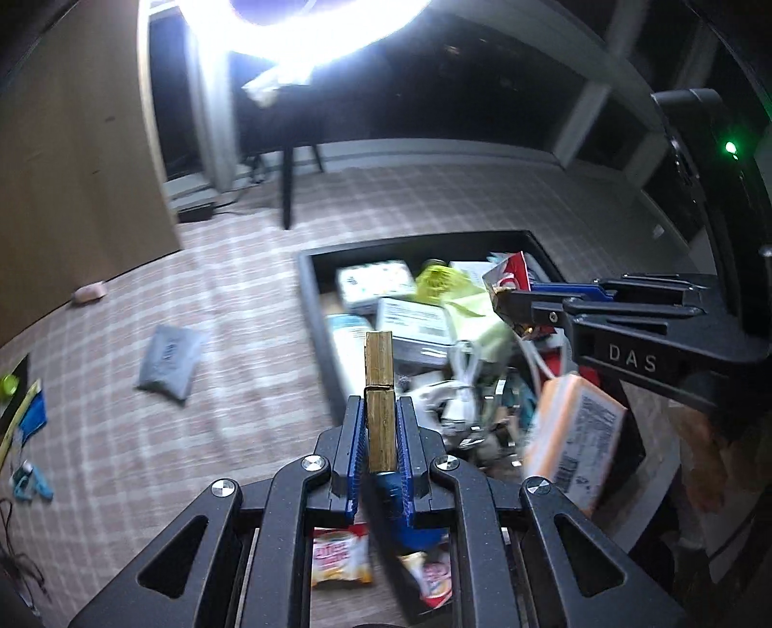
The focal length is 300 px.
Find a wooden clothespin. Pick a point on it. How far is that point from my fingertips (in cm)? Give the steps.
Where the fingertips would meet: at (381, 402), depth ≈ 13.1 cm
Wooden clothespin: at (380, 401), depth ≈ 12.9 cm
Forward = object depth - fingertip depth = 12.9 - 13.1 = -0.2 cm
Right of the fingertips ≈ 0.0 cm
Down from the fingertips ≈ -0.1 cm
Distance = √(forward² + right² + down²) = √((-0.2)² + 0.0² + (-0.1)²) = 0.2 cm
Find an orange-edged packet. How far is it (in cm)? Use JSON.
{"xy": [574, 435], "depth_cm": 20.7}
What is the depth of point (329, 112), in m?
0.45
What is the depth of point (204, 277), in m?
0.34
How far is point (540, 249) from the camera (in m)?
0.40
